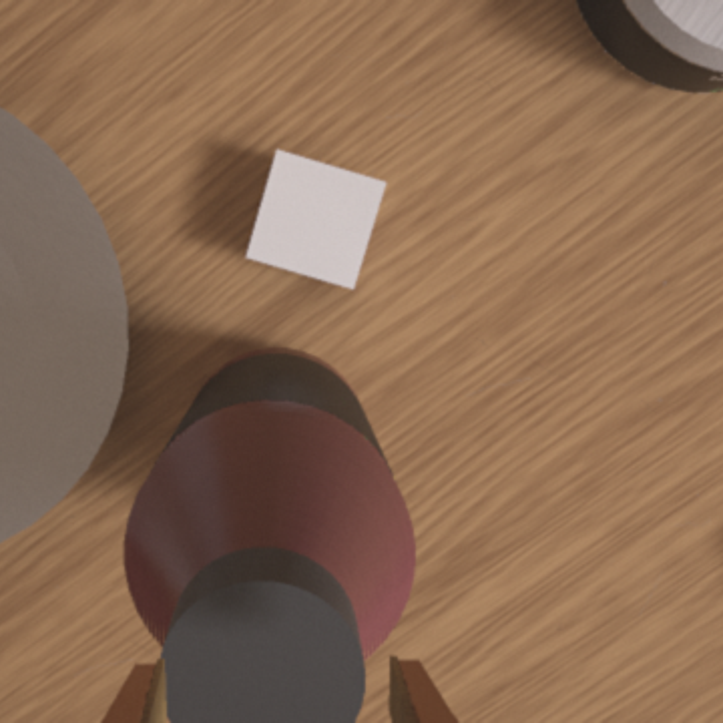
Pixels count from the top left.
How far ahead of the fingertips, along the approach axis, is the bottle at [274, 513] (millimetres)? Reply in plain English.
The bottle at [274, 513] is 38 mm ahead.
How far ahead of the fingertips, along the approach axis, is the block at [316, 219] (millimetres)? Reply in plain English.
The block at [316, 219] is 145 mm ahead.
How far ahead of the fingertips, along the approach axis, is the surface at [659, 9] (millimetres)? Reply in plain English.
The surface at [659, 9] is 128 mm ahead.
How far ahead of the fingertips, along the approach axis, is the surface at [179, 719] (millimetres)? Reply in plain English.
The surface at [179, 719] is 15 mm ahead.
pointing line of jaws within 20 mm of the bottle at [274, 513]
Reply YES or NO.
YES
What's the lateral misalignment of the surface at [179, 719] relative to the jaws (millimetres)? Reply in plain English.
14 mm left or so.
